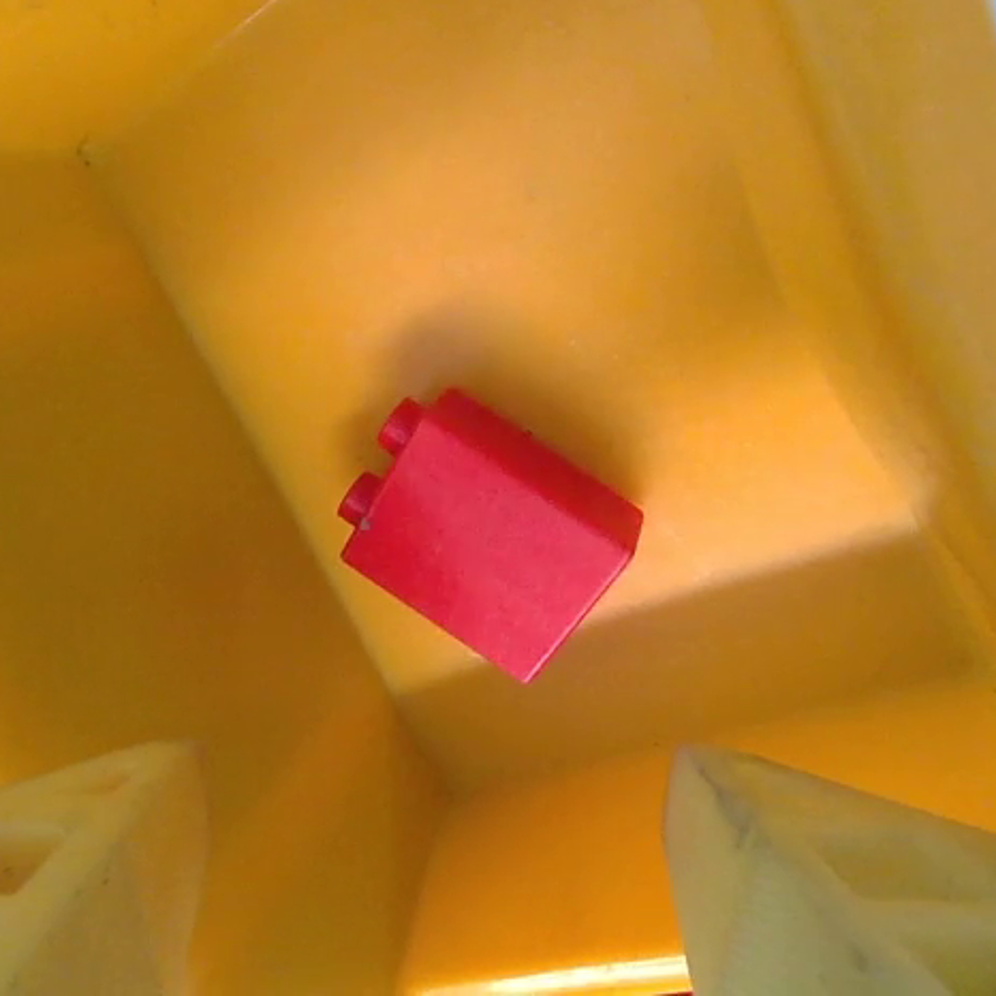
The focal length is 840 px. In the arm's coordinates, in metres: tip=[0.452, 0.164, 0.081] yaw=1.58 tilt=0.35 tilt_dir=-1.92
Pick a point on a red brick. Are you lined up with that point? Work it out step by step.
Red brick: pixel (488, 531)
Going straight down, the gripper lands at: (525, 608)
Gap right in the image ≈ -0.006 m
Gap up in the image ≈ 0.013 m
Image right, in the arm's axes = (cos(yaw), sin(yaw)) = (cos(1.58), sin(1.58)) = (-0.009, 1.000)
Image up, in the arm's axes = (-sin(yaw), cos(yaw)) = (-1.000, -0.009)
Move = gap right × image right + gap up × image up = -0.006 × (-0.009, 1.000) + 0.013 × (-1.000, -0.009) = (-0.013, -0.006) m
New position = tip + move = (0.452, 0.164) + (-0.013, -0.006) = (0.439, 0.158) m
Length of the move = √((-0.013)² + (-0.006)²) = 0.014 m
Lined up (within 0.02 m)? 0.014 < 0.02, so yes
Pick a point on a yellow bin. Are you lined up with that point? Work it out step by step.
Yellow bin: pixel (176, 291)
Going straight down, the gripper lands at: (525, 608)
Gap right in the image ≈ -0.070 m
Gap up in the image ≈ 0.045 m
Image right, in the arm's axes = (cos(yaw), sin(yaw)) = (cos(1.58), sin(1.58)) = (-0.009, 1.000)
Image up, in the arm's axes = (-sin(yaw), cos(yaw)) = (-1.000, -0.009)
Move = gap right × image right + gap up × image up = -0.070 × (-0.009, 1.000) + 0.045 × (-1.000, -0.009) = (-0.044, -0.070) m
New position = tip + move = (0.452, 0.164) + (-0.044, -0.070) = (0.408, 0.094) m
Length of the move = √((-0.044)² + (-0.070)²) = 0.083 m
Lined up (within 0.02 m)? 0.083 ≥ 0.02, so no
